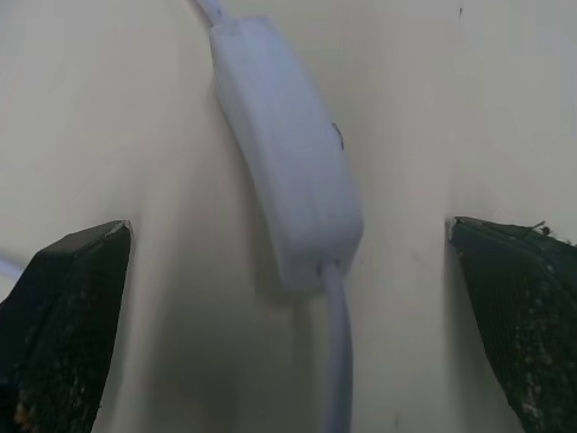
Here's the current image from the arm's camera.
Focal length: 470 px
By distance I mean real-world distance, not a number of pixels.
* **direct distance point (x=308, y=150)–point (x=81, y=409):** 5.7 centimetres
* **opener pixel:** Opener not visible
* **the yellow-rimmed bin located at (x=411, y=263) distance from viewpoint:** Not in the image
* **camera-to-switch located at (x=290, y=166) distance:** 8.7 centimetres
